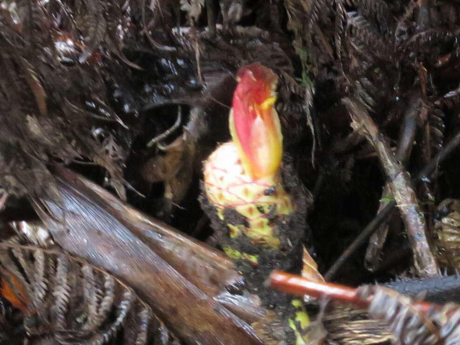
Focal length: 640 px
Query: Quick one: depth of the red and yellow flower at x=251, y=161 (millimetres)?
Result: 334 mm
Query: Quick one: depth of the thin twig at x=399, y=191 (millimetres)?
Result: 408 mm
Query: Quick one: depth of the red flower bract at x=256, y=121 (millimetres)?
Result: 337 mm
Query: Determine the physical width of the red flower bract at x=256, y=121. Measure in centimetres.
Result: 2.5 cm
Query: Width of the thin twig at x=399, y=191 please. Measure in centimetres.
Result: 1.3 cm
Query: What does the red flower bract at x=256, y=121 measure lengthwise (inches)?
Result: 2.4 in
